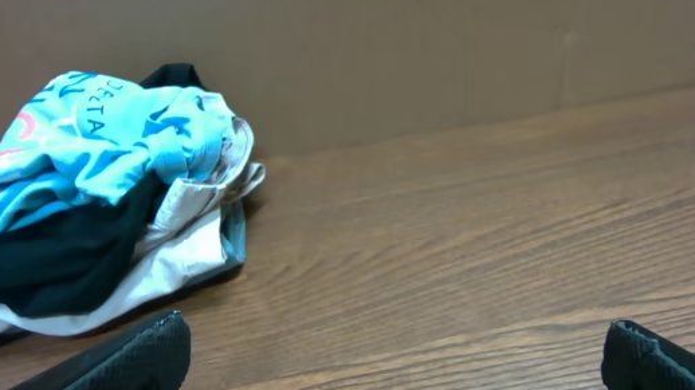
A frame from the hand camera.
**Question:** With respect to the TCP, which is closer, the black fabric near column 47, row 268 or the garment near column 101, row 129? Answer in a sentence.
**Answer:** The closer one is the black fabric.

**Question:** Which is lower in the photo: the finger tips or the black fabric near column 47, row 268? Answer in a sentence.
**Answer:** The finger tips are lower in the photo.

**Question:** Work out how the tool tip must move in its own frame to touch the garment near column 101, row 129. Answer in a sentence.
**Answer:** Measured from the fingertips in the tool frame, the garment near column 101, row 129 lies 0.274 m left, 0.059 m down and 0.306 m forward.

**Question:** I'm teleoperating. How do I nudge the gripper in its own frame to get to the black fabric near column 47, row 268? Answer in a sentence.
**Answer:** It's 0.248 m left, 0.117 m down and 0.175 m forward.

